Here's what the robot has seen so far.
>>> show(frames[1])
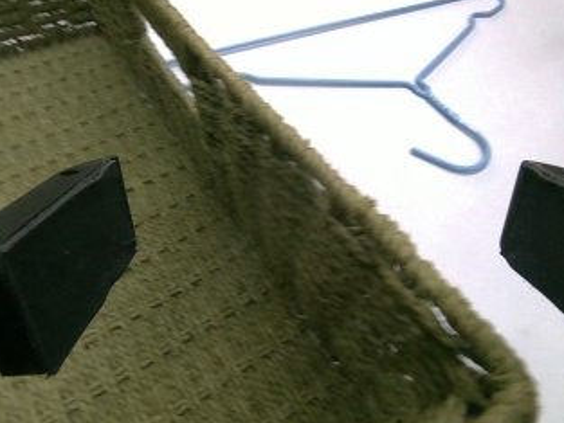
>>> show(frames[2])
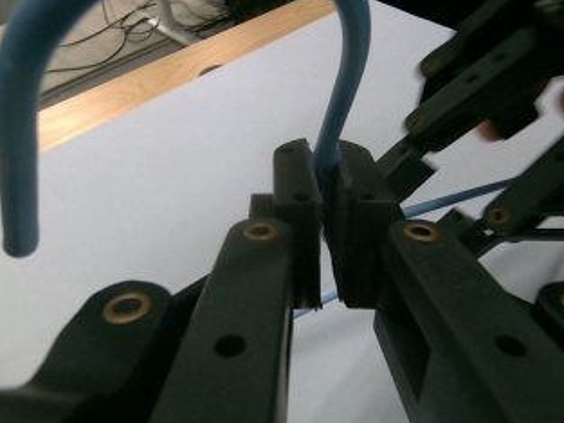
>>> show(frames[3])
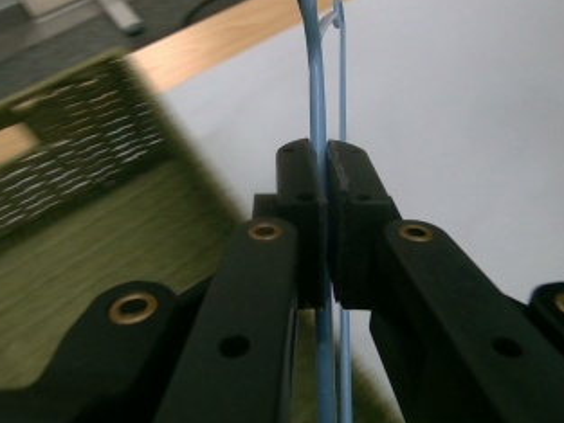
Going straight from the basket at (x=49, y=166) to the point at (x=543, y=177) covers 17 inches.
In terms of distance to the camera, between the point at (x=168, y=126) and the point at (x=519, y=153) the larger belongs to the point at (x=519, y=153).
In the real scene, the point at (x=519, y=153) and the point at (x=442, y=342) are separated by 15 inches, point to point.
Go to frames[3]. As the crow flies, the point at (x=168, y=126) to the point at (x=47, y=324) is 7 inches.
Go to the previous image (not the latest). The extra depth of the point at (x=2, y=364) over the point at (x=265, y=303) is 7 inches.
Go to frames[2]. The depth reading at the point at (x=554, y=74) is 5 inches.
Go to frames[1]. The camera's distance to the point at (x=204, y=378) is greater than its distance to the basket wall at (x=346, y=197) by 3 inches.
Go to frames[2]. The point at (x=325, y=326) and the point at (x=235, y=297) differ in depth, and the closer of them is the point at (x=235, y=297).
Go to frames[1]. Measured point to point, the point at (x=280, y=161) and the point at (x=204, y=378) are 5 inches apart.
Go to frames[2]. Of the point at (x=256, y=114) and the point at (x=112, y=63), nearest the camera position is the point at (x=256, y=114).
